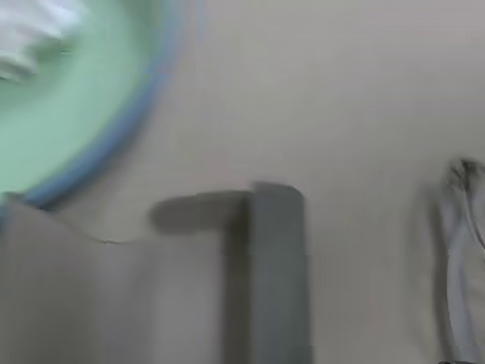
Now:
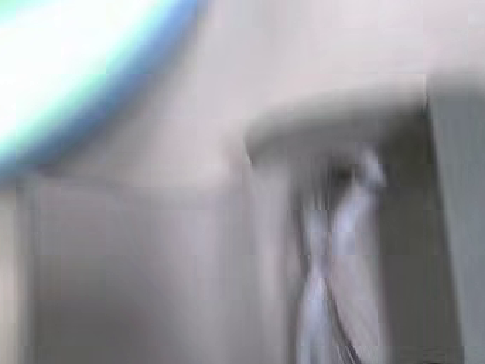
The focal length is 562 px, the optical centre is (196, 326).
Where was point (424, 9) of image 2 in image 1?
[287, 139]
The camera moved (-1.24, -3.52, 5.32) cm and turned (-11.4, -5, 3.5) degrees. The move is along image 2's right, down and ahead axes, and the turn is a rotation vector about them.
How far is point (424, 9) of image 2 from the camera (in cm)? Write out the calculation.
Match in image 1: (287, 139)
Lens distortion: too large to triangulate
Depth ≈ 15.0 cm
